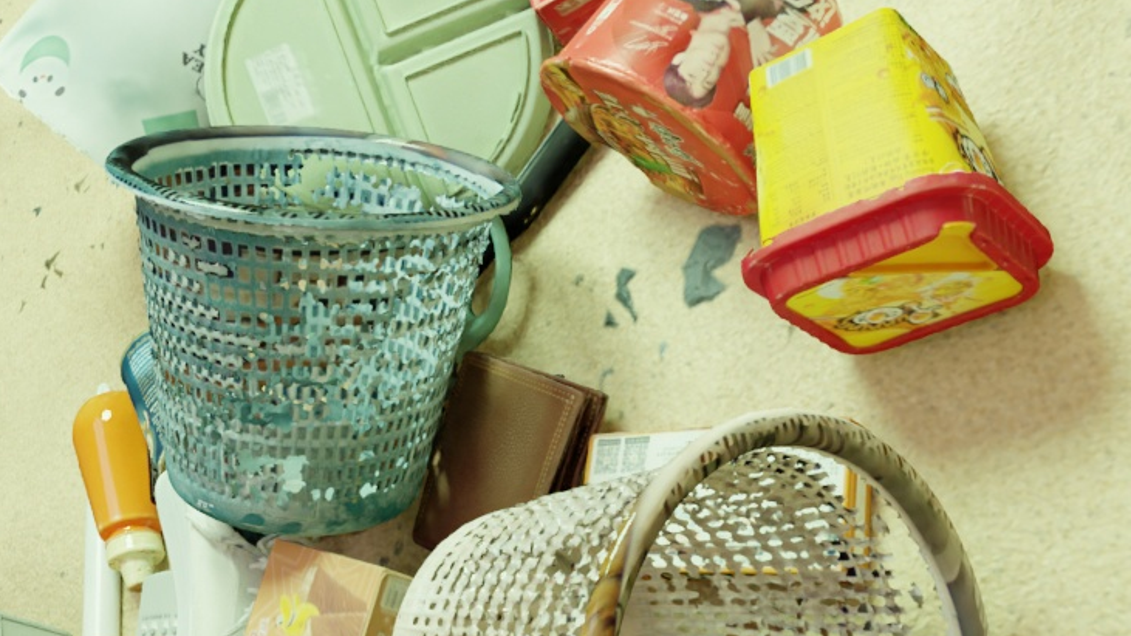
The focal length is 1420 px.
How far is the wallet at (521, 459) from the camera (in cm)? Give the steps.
Opposite edges: (487, 353), (424, 548)
Real size: about 11.6 cm
Size in pixels = sqrt((487 - 424)^2 + (548 - 353)^2) = 205 px
Distance from the camera = focal length * real size / size in pixels = 1420 * 11.6 / 205 = 80.4 cm
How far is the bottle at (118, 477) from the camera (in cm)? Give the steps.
Opposite edges: (96, 394), (146, 578)
Real size: about 13.8 cm
Size in pixels = sqrt((146 - 96)^2 + (578 - 394)^2) = 191 px
Distance from the camera = focal length * real size / size in pixels = 1420 * 13.8 / 191 = 102.6 cm
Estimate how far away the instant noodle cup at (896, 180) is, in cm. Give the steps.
Opposite edges: (800, 47), (938, 332)
Real size: about 14.6 cm
Size in pixels = sqrt((938 - 800)^2 + (332 - 47)^2) = 317 px
Distance from the camera = focal length * real size / size in pixels = 1420 * 14.6 / 317 = 65.4 cm
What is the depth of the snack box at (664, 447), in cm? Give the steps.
Opposite edges: (588, 447), (872, 496)
Real size: about 14.4 cm
Size in pixels = sqrt((872 - 588)^2 + (496 - 447)^2) = 288 px
Distance from the camera = focal length * real size / size in pixels = 1420 * 14.4 / 288 = 71.0 cm
